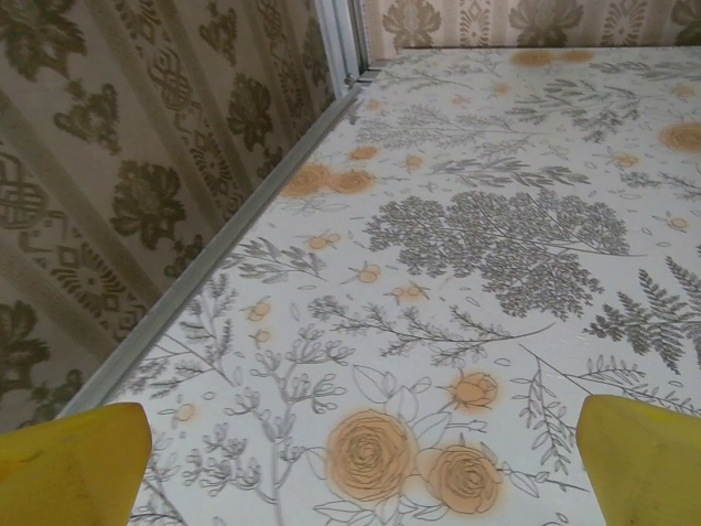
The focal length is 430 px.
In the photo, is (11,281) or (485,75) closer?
(11,281)

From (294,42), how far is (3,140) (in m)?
0.302

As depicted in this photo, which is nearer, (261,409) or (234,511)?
(234,511)

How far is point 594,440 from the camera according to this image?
87 millimetres

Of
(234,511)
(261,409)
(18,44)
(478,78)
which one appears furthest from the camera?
(478,78)

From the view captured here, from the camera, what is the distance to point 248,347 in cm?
24.0

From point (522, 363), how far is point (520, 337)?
0.014 m

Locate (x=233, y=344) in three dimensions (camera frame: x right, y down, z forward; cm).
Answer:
(-6.7, 4.6, 24.4)

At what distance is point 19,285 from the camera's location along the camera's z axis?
0.257 m

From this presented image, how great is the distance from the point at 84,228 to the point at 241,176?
0.160 meters

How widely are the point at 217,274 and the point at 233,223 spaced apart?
0.330 feet

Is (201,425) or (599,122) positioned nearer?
(201,425)

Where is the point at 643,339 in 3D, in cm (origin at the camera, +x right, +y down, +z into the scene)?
(13.9, 3.6, 20.1)

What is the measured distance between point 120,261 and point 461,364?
0.252m

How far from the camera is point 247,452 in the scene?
19.9 cm

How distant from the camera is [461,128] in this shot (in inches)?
14.00

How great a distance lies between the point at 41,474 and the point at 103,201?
27.0cm

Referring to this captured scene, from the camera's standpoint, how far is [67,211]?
0.274m

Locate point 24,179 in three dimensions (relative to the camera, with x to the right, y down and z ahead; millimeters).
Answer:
(-190, -49, 250)

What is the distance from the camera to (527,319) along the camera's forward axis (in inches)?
8.67

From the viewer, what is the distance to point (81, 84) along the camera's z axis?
0.880ft

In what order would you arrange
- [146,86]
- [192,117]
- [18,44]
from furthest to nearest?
[192,117] > [146,86] > [18,44]

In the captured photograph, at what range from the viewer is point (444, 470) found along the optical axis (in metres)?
0.178
